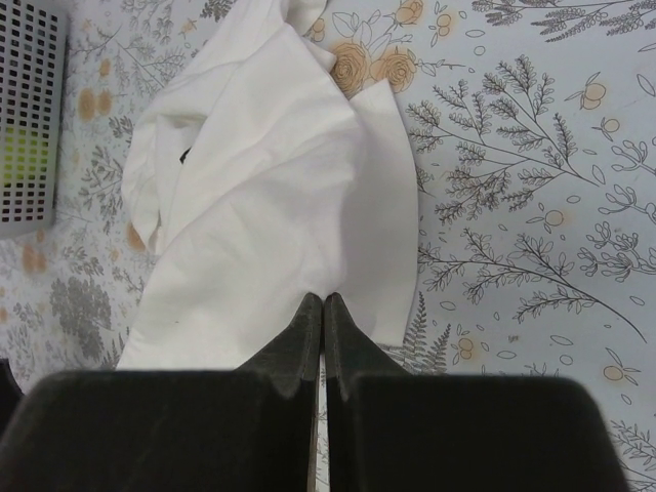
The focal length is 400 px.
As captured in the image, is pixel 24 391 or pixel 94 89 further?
pixel 24 391

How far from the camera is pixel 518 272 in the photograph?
239 mm

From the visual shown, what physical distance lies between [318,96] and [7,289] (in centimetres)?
64.2

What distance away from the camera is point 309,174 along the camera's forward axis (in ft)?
0.700

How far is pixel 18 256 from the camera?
1.992ft

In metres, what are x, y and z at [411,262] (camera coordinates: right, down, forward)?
(0.055, 0.008, 0.266)

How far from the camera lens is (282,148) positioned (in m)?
0.284

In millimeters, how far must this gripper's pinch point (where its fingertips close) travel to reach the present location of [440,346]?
145

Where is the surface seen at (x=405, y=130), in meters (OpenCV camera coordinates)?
(0.052, -0.081, 0.270)

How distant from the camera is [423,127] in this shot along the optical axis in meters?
0.264

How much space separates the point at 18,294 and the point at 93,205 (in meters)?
0.265

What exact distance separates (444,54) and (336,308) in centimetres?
20.5

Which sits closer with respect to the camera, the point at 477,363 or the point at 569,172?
the point at 569,172

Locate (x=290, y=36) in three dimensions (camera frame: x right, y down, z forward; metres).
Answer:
(-0.026, -0.147, 0.276)

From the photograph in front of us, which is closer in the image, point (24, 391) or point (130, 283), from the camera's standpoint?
point (130, 283)

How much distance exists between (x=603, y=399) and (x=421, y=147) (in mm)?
181

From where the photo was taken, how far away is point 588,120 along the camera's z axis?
215 mm

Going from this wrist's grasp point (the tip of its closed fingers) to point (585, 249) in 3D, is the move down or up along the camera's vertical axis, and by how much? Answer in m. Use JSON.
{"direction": "up", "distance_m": 0.020}

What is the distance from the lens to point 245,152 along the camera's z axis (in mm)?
298

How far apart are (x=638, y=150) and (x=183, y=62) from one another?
37.0cm

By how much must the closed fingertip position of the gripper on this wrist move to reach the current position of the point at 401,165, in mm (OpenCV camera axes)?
(49, -75, 115)

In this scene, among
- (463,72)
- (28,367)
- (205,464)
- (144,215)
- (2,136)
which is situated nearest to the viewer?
(205,464)

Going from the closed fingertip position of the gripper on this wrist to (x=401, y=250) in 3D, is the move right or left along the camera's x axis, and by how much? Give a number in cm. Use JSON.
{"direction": "right", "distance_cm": 4.9}

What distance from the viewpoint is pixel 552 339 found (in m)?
0.231

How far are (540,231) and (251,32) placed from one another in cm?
25.2

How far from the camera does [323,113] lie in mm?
273

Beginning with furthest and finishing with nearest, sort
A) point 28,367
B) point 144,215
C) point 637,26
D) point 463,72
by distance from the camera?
1. point 28,367
2. point 144,215
3. point 463,72
4. point 637,26
